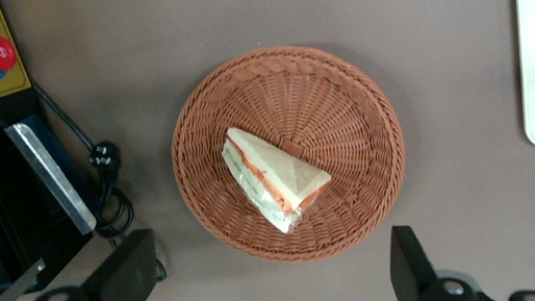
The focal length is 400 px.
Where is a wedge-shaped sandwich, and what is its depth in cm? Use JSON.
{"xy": [282, 184], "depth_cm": 45.8}
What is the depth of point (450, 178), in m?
0.578
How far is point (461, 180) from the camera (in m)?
0.580
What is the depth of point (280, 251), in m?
0.555
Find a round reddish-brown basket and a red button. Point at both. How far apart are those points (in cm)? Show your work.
Round reddish-brown basket: pixel (298, 97), depth: about 53.0 cm
Red button: pixel (2, 52), depth: about 46.0 cm
Offset in the image plane: about 33.9 cm
Depth offset = 53.0 - 46.0 = 7.0 cm
Total distance = sqrt(offset in the image plane^2 + depth offset^2) = sqrt(33.9^2 + 7.0^2) = 34.6 cm
